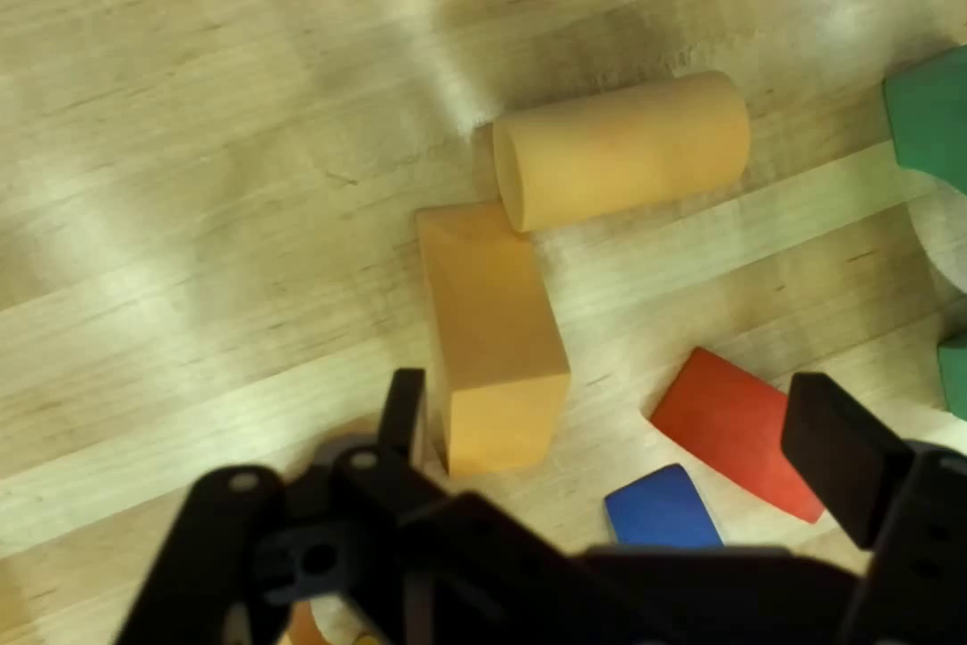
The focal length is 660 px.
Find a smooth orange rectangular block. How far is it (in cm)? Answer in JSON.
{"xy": [500, 373], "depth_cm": 19.5}
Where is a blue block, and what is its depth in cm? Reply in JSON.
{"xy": [654, 509], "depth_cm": 26.2}
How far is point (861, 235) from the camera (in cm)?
26.2
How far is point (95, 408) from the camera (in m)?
0.223
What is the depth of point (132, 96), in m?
0.205
